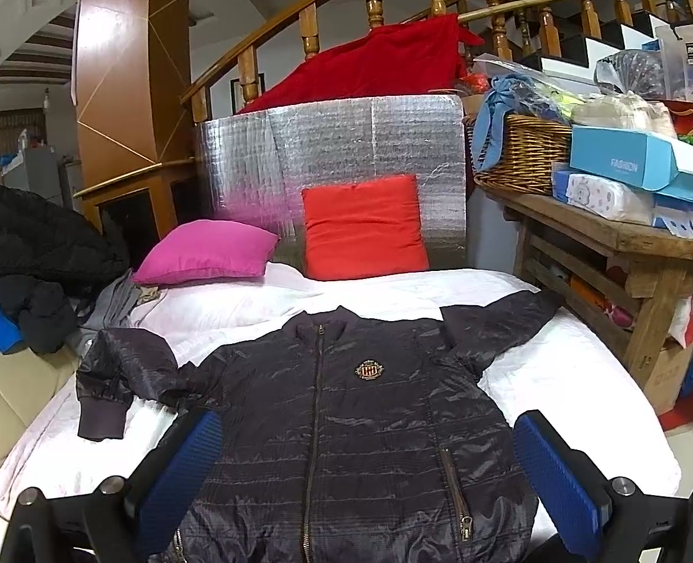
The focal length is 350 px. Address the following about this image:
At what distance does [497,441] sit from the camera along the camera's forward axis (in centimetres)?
40.5

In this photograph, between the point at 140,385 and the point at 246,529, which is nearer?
the point at 246,529

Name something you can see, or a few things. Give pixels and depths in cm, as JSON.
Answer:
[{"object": "white bed cover", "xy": [575, 355], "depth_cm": 59.3}, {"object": "cluttered wooden table", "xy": [644, 247], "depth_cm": 48.8}, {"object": "dark quilted jacket", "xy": [353, 452], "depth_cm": 43.4}]

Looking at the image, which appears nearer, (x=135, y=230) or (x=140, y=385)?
(x=140, y=385)

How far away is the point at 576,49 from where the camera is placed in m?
1.111

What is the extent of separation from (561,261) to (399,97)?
0.829 metres

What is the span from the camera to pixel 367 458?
42.0 cm

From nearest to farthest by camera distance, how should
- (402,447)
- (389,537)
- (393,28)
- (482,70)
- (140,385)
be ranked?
(389,537), (402,447), (140,385), (482,70), (393,28)

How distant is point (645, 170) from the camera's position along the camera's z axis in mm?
457

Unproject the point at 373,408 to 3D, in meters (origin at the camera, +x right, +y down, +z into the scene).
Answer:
(0.041, 0.197, 0.516)

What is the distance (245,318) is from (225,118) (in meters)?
0.814

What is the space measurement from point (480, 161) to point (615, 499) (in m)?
0.959

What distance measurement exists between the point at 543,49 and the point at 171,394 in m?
1.839

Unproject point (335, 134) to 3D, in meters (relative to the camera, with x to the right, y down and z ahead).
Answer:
(-0.044, -0.555, 1.242)

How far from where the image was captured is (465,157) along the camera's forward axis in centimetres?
122.0

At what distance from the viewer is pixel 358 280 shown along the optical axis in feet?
3.491

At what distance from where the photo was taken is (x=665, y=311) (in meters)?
0.570

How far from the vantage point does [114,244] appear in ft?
3.302
